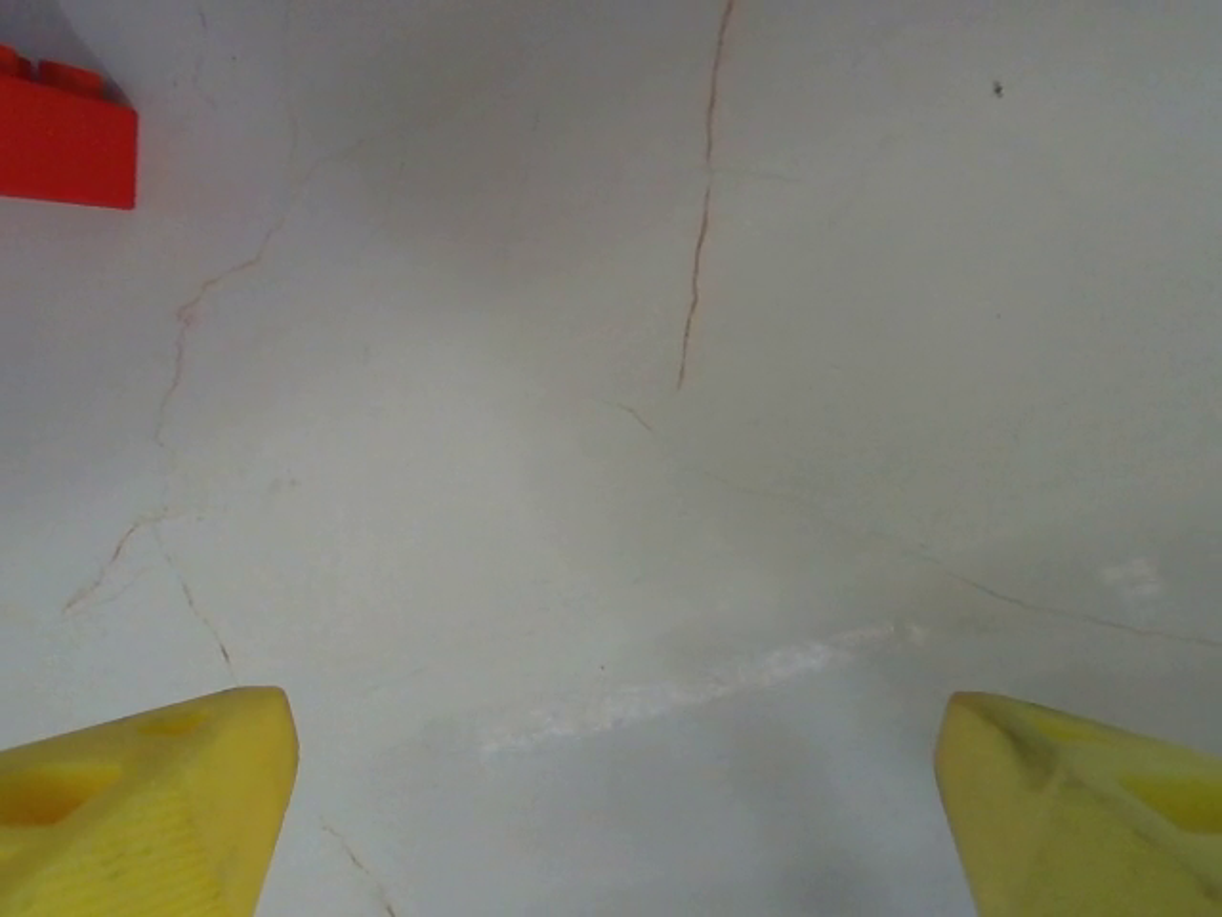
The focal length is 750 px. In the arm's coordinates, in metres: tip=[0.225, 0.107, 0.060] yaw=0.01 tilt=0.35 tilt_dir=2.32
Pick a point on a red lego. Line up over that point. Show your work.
Red lego: at (58, 138)
Where the gripper would land: (678, 587)
Offset right in the picture ≈ -0.110 m
Offset up in the picture ≈ 0.081 m
Picture right, in the arm's axes = (cos(yaw), sin(yaw)) = (cos(0.01), sin(0.01)) = (1.000, 0.010)
Picture up, in the arm's axes = (-sin(yaw), cos(yaw)) = (-0.010, 1.000)
Move = offset right * picture right + offset up * picture up = -0.110 * (1.000, 0.010) + 0.081 * (-0.010, 1.000) = (-0.111, 0.080) m
New position = tip + move = (0.225, 0.107) + (-0.111, 0.080) = (0.114, 0.187) m
Length of the move = sqrt((-0.111)^2 + 0.080^2) = 0.137 m
Lined up to begin with (within 0.02 m)? 0.137 >= 0.02, so no
